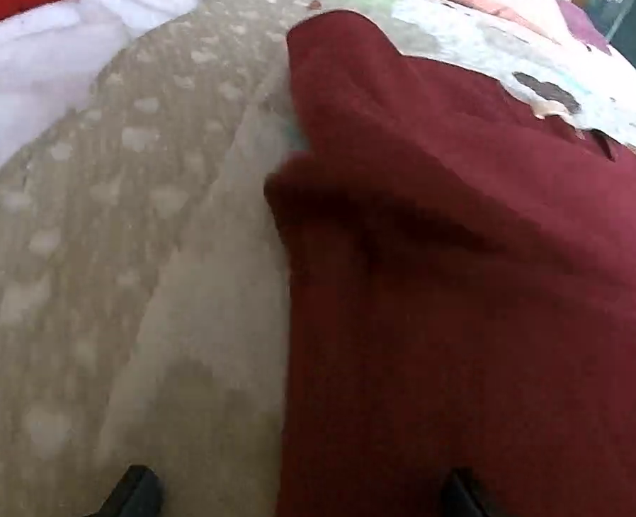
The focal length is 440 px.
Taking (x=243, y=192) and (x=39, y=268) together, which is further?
(x=243, y=192)

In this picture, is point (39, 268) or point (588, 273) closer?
point (39, 268)

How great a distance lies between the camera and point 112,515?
0.072 metres

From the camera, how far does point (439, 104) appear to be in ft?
0.734

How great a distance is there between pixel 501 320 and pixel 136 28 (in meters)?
0.289

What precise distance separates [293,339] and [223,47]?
0.726ft

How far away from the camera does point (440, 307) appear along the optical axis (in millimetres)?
142

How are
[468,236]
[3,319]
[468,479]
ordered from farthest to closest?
[468,236], [3,319], [468,479]

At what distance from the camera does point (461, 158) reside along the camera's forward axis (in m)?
0.193

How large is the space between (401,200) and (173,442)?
105 millimetres

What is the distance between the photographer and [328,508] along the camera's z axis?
0.100 meters

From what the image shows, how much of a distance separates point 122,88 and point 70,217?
101mm

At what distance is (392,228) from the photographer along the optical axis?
0.500 ft

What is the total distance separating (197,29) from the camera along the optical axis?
0.908ft

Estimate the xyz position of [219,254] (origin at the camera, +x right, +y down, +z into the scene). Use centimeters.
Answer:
(-3.5, -0.2, 15.3)

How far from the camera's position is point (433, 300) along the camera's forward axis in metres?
0.143

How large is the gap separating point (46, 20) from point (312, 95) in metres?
0.262

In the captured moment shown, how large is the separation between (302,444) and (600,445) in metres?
0.108

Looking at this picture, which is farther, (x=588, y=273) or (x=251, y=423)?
(x=588, y=273)

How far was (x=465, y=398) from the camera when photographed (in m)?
0.124

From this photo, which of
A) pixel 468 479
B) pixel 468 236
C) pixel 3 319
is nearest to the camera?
pixel 468 479

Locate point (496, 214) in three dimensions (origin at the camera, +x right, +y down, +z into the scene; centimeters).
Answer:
(7.0, -2.0, 16.3)

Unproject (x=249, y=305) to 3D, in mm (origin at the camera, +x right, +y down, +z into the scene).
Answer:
(-22, 15, 142)
